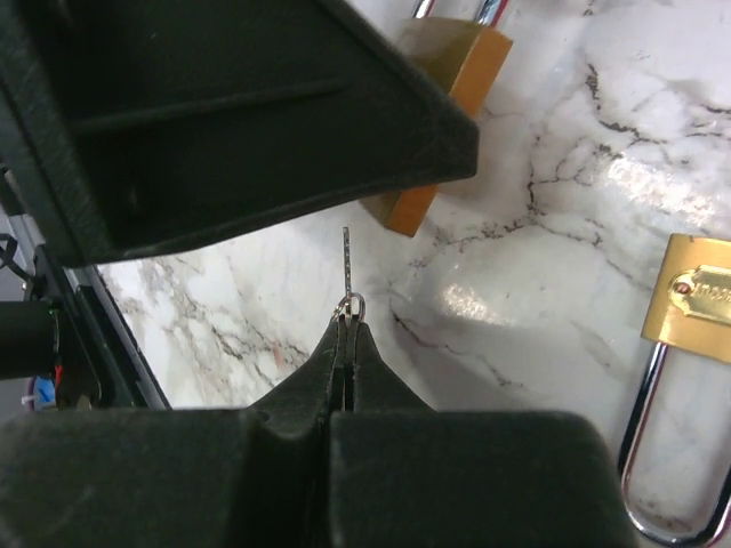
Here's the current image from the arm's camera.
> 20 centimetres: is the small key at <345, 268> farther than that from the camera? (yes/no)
No.
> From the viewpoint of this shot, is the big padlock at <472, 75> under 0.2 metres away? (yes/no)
Yes.
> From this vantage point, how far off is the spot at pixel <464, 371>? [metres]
0.147
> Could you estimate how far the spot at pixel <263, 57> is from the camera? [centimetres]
8.0
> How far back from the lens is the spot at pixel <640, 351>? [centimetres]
11.6
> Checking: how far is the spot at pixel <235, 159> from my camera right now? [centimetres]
8.7
